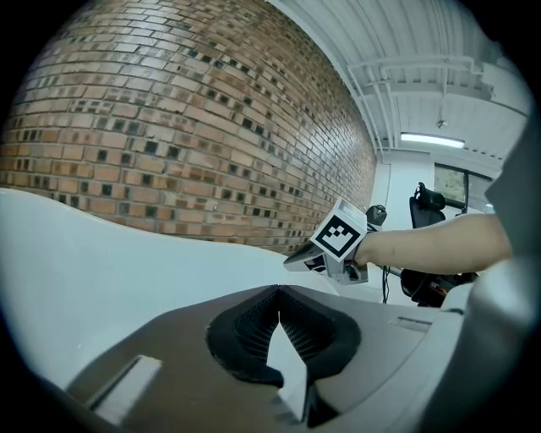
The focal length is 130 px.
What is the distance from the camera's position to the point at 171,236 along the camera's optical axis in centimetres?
42.6

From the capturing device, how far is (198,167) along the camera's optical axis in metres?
0.451

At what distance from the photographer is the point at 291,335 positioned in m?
0.080

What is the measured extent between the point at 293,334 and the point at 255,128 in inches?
28.28

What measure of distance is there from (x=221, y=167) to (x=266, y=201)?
304 mm

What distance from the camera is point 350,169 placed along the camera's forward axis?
136.9 centimetres

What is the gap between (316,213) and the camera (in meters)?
1.073

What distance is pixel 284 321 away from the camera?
9.0cm

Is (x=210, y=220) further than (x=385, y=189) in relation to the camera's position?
No

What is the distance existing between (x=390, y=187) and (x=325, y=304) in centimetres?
342.2

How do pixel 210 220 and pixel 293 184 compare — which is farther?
pixel 293 184

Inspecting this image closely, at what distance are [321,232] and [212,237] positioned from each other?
518 mm

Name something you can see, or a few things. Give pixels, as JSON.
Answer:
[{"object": "tub wall", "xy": [85, 253]}]

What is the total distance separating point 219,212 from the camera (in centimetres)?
55.6

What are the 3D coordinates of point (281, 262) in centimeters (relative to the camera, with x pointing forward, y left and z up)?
(61.6, -4.2, -22.8)

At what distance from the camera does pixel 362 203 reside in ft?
6.597

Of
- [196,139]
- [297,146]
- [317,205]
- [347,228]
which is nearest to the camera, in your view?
[347,228]

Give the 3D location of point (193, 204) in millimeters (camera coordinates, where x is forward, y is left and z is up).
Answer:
(476, 327, 52)
